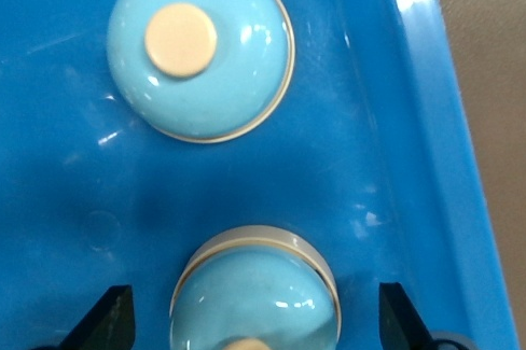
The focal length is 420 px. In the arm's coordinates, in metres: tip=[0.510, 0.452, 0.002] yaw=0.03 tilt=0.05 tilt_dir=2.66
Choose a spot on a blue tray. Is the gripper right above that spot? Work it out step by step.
Blue tray: pixel (67, 201)
Going straight down, the gripper lands at: (256, 291)
Offset right in the image ≈ -0.075 m
Offset up in the image ≈ 0.036 m
Image right, in the arm's axes = (cos(yaw), sin(yaw)) = (cos(0.03), sin(0.03)) = (1.000, 0.030)
Image up, in the arm's axes = (-sin(yaw), cos(yaw)) = (-0.030, 1.000)
Move = offset right × image right + offset up × image up = -0.075 × (1.000, 0.030) + 0.036 × (-0.030, 1.000) = (-0.076, 0.034) m
Target = tip + move = (0.510, 0.452) + (-0.076, 0.034) = (0.434, 0.486) m
Distance to move = √((-0.076)² + 0.034²) = 0.083 m
Lined up (within 0.02 m)? 0.083 ≥ 0.02, so no
